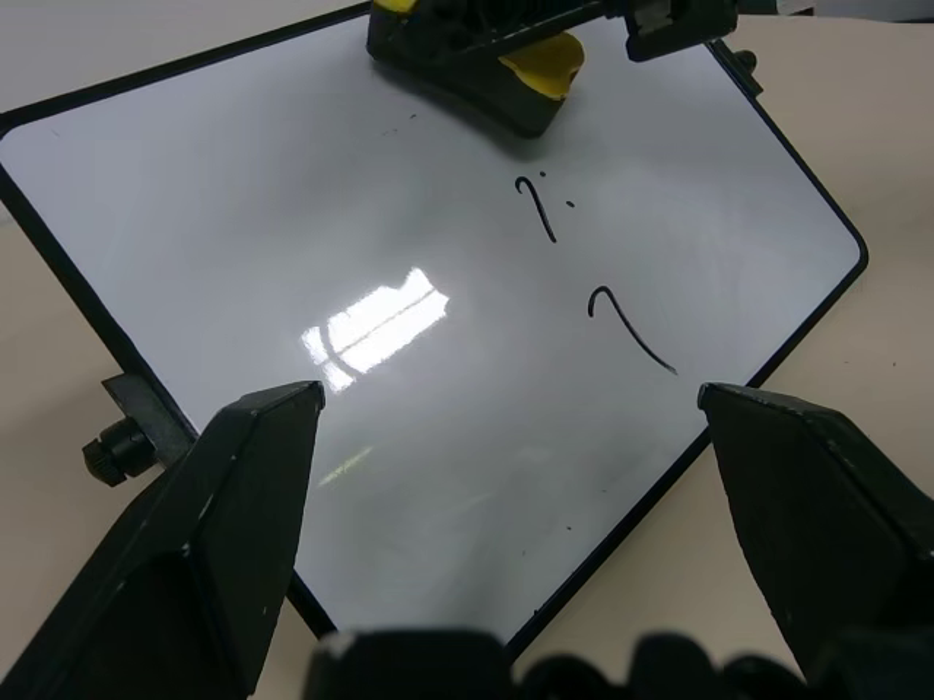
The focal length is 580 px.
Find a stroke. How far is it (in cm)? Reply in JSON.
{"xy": [604, 290], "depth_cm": 20.7}
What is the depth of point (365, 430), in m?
0.159
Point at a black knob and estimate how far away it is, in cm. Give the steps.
Pixel: (121, 452)
Endpoints: (102, 431), (133, 475)
Apparent size = sqrt((133 - 102)^2 + (475 - 431)^2) = 54 px
Physical size: about 1.3 cm
Depth = focal length * physical size / apparent size = 580 * 1.3 / 54 = 14.0 cm
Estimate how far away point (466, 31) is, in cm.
17.5
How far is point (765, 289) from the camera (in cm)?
24.3
